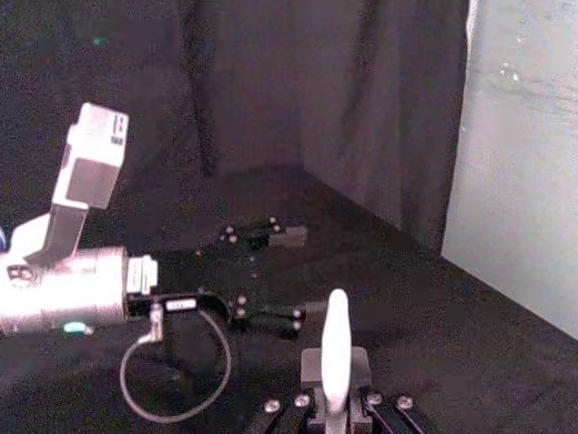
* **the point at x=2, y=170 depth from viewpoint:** 26.4 in
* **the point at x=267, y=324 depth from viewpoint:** 13.2 in
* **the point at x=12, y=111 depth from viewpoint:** 25.2 in
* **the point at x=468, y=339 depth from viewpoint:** 17.6 in
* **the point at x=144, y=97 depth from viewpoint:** 27.3 in
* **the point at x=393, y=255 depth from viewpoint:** 22.7 in
